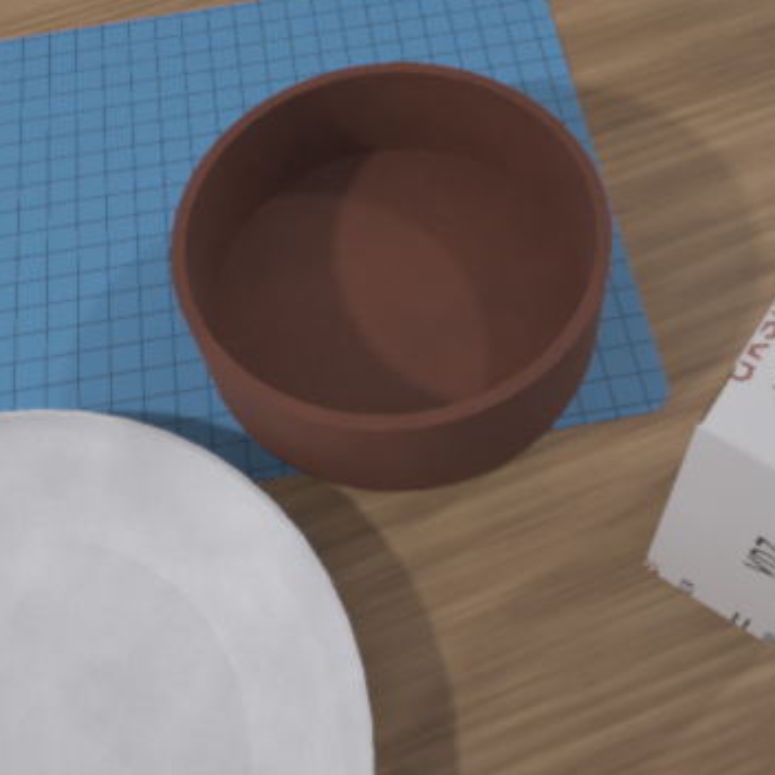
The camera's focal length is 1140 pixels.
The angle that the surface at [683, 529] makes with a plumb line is 0°.
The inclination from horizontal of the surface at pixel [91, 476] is 23°.
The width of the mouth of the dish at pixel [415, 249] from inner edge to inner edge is 12.9 cm.
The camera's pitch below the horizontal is 63°.
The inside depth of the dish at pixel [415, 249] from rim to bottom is 4.2 cm.
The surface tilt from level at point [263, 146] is 90°.
